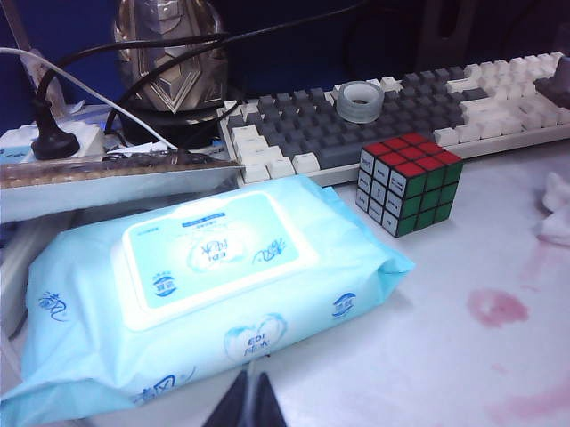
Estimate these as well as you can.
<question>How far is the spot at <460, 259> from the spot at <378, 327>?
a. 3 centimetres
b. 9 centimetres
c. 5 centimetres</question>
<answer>b</answer>
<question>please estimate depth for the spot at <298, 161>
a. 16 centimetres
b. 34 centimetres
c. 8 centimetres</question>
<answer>b</answer>
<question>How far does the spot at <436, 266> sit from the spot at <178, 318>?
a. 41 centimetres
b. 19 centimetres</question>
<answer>b</answer>
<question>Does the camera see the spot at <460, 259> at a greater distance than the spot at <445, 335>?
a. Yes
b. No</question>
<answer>a</answer>
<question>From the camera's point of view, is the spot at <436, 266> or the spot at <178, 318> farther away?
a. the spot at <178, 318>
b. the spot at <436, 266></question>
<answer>b</answer>
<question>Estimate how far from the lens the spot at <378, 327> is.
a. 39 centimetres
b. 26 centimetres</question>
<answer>b</answer>
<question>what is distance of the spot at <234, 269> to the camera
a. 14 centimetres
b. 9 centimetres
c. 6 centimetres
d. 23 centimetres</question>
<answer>d</answer>
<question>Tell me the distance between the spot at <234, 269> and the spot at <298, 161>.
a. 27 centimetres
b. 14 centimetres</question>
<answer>b</answer>
